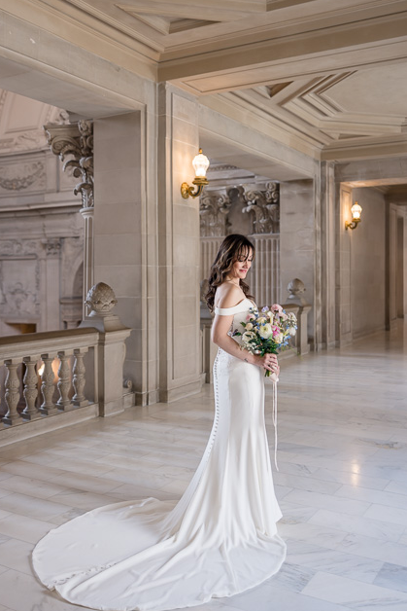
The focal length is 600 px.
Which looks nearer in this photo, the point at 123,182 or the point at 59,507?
the point at 59,507

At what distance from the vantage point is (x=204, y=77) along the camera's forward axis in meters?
7.19

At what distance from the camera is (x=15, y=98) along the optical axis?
17.8 meters

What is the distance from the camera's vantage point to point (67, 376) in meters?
6.34

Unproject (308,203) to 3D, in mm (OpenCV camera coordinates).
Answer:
(2186, -2119, 12602)

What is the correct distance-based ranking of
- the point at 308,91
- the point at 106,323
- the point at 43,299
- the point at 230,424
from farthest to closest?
the point at 43,299
the point at 308,91
the point at 106,323
the point at 230,424

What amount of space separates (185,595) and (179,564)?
0.87 feet

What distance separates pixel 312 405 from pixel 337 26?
13.9 feet

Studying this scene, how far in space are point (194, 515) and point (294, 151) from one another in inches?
367

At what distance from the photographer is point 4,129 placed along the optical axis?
18.1 metres

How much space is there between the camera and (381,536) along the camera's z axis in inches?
146

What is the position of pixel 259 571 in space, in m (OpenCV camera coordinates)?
(0.29, 1.35, 3.14)

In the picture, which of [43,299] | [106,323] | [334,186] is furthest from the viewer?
[43,299]

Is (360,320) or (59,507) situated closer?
(59,507)

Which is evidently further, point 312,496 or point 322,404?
point 322,404

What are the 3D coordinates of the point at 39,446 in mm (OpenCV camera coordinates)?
(-1501, 1281, 5541)

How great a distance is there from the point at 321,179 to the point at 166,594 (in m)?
11.1

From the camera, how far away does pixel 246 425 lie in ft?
11.5

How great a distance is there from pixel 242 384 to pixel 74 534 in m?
1.30

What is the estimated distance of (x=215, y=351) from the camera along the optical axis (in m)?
8.36

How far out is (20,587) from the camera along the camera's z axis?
302 cm

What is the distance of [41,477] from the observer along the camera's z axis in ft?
15.4

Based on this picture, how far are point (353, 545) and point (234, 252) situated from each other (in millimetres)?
1821
